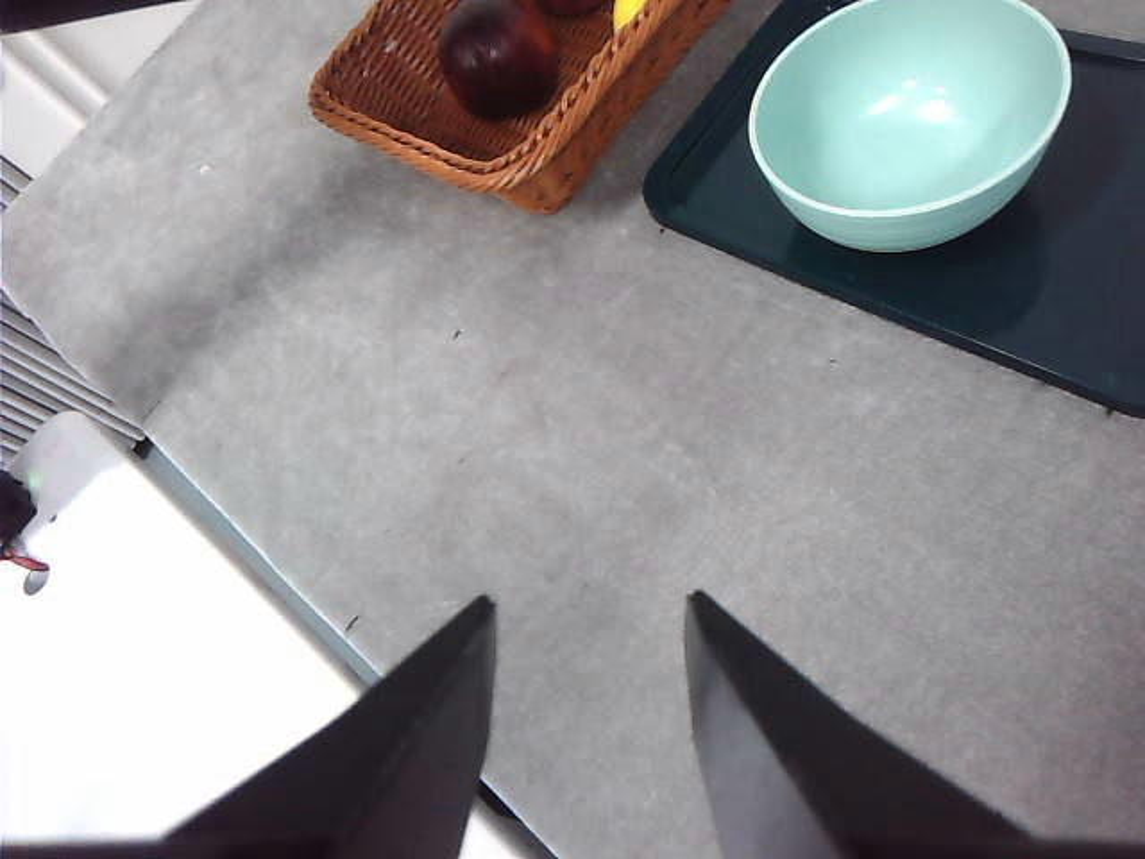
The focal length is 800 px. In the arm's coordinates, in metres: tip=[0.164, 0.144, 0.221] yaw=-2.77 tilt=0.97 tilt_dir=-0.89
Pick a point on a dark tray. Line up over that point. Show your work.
Dark tray: at (1040, 290)
Going straight down, the gripper lands at: (811, 784)
Offset right in the image: about 0.115 m
Offset up in the image: about 0.177 m
Image right, in the arm's axes = (cos(yaw), sin(yaw)) = (cos(-2.77), sin(-2.77)) = (-0.932, -0.363)
Image up, in the arm's axes = (-sin(yaw), cos(yaw)) = (0.363, -0.932)
Move = offset right * image right + offset up * image up = 0.115 * (-0.932, -0.363) + 0.177 * (0.363, -0.932) = (-0.043, -0.207) m
Target = tip + move = (0.164, 0.144) + (-0.043, -0.207) = (0.121, -0.063) m
Distance to move = sqrt((-0.043)^2 + (-0.207)^2) = 0.211 m
Already lined up (within 0.02 m)? 0.211 >= 0.02, so no
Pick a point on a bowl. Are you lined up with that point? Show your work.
Bowl: at (907, 115)
Going straight down, the gripper lands at: (811, 784)
Offset right in the image: about 0.084 m
Offset up in the image: about 0.282 m
Image right, in the arm's axes = (cos(yaw), sin(yaw)) = (cos(-2.77), sin(-2.77)) = (-0.932, -0.363)
Image up, in the arm's axes = (-sin(yaw), cos(yaw)) = (0.363, -0.932)
Move = offset right * image right + offset up * image up = 0.084 * (-0.932, -0.363) + 0.282 * (0.363, -0.932) = (0.024, -0.293) m
Target = tip + move = (0.164, 0.144) + (0.024, -0.293) = (0.188, -0.149) m
Distance to move = sqrt(0.024^2 + (-0.293)^2) = 0.294 m
Lined up (within 0.02 m)? 0.294 >= 0.02, so no
